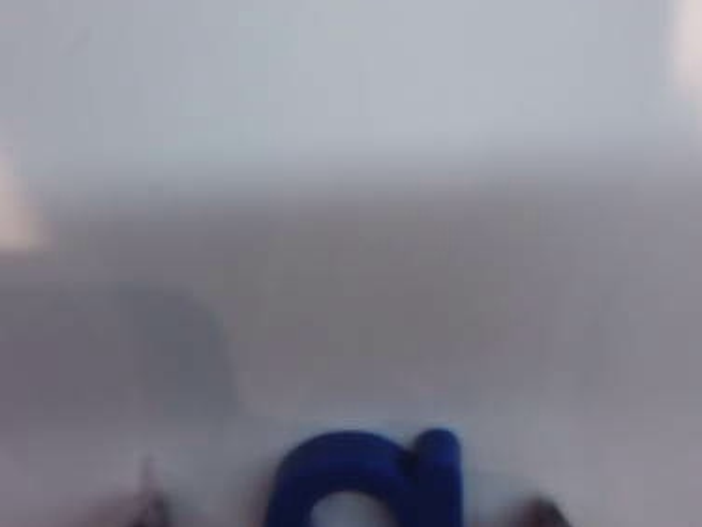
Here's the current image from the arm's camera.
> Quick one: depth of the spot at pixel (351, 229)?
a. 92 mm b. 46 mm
a. 92 mm
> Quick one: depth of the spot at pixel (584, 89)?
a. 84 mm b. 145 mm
a. 84 mm
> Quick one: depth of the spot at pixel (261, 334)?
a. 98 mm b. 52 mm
a. 98 mm
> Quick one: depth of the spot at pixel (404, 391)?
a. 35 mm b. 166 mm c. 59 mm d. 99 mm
d. 99 mm
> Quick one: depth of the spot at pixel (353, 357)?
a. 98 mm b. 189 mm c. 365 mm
a. 98 mm
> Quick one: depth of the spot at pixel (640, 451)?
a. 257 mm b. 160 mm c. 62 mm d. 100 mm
d. 100 mm
